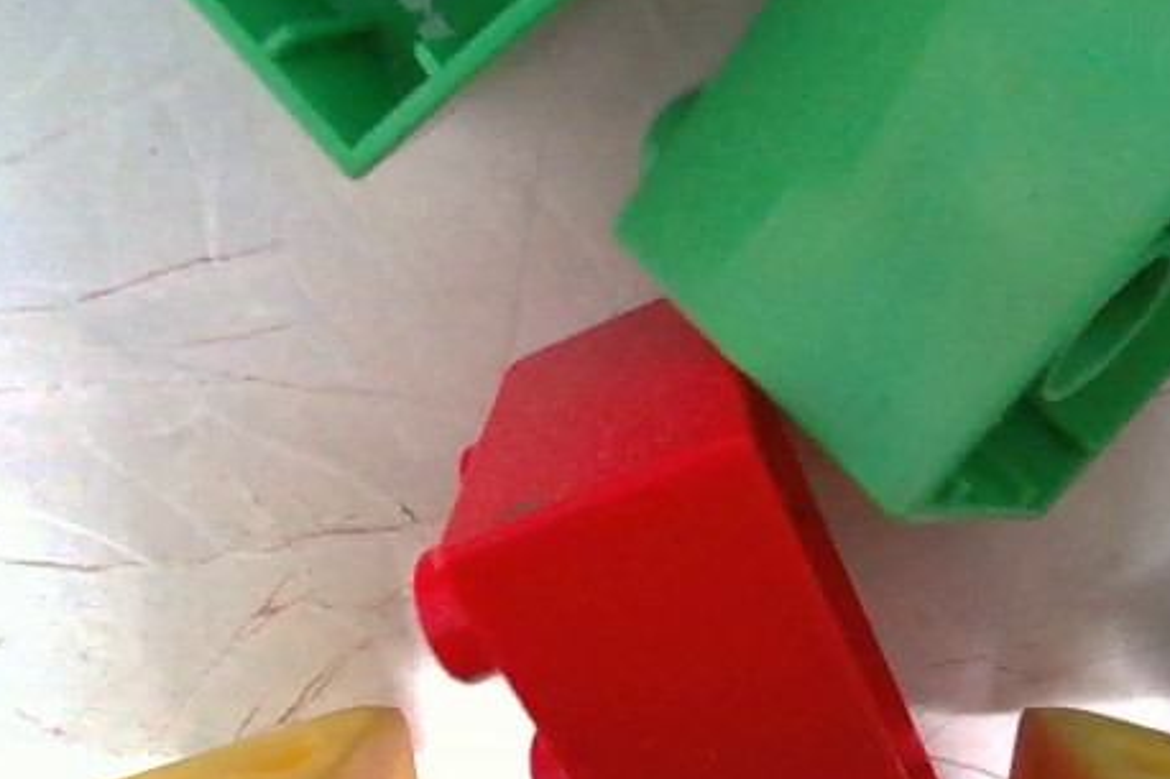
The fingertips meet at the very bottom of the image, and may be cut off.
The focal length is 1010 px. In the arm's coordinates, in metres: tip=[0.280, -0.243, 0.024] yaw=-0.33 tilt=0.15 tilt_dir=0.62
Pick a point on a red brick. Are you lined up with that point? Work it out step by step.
Red brick: at (683, 650)
Where the gripper would land: (714, 763)
Error right in the image ≈ -0.004 m
Error up in the image ≈ 0.030 m
Image right, in the arm's axes = (cos(yaw), sin(yaw)) = (cos(-0.33), sin(-0.33)) = (0.946, -0.324)
Image up, in the arm's axes = (-sin(yaw), cos(yaw)) = (0.324, 0.946)
Move = error right × image right + error up × image up = -0.004 × (0.946, -0.324) + 0.030 × (0.324, 0.946) = (0.006, 0.030) m
New position = tip + move = (0.280, -0.243) + (0.006, 0.030) = (0.286, -0.213) m
Distance to move = √(0.006² + 0.030²) = 0.031 m
Lined up (within 0.02 m)? 0.031 ≥ 0.02, so no
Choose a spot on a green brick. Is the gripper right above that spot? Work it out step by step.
Green brick: at (974, 254)
Where the gripper would land: (714, 763)
Error right in the image ≈ 0.012 m
Error up in the image ≈ 0.053 m
Image right, in the arm's axes = (cos(yaw), sin(yaw)) = (cos(-0.33), sin(-0.33)) = (0.946, -0.324)
Image up, in the arm's axes = (-sin(yaw), cos(yaw)) = (0.324, 0.946)
Move = error right × image right + error up × image up = 0.012 × (0.946, -0.324) + 0.053 × (0.324, 0.946) = (0.029, 0.046) m
New position = tip + move = (0.280, -0.243) + (0.029, 0.046) = (0.309, -0.197) m
Distance to move = √(0.029² + 0.046²) = 0.054 m
Lined up (within 0.02 m)? 0.054 ≥ 0.02, so no
